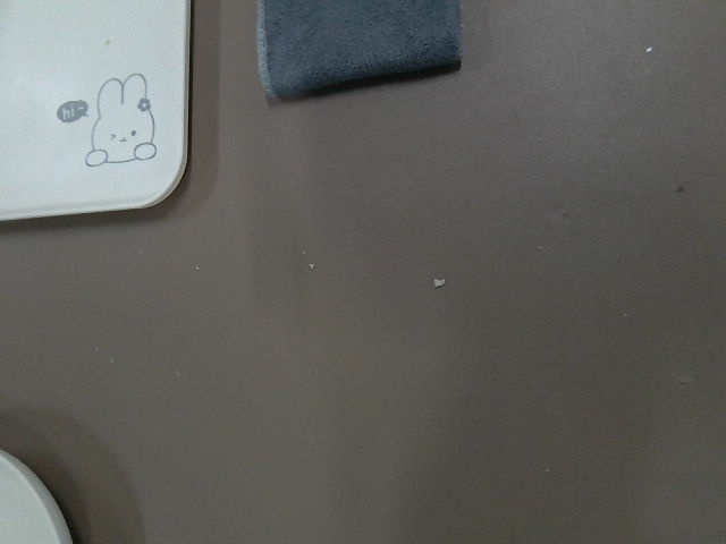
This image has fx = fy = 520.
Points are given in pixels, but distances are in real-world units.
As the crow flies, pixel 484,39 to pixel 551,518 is 0.261 meters.
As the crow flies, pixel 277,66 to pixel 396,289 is 0.156 meters.
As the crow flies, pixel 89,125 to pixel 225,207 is 0.132 meters.
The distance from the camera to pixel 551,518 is 0.266 meters.
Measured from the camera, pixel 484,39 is 0.298 meters away.
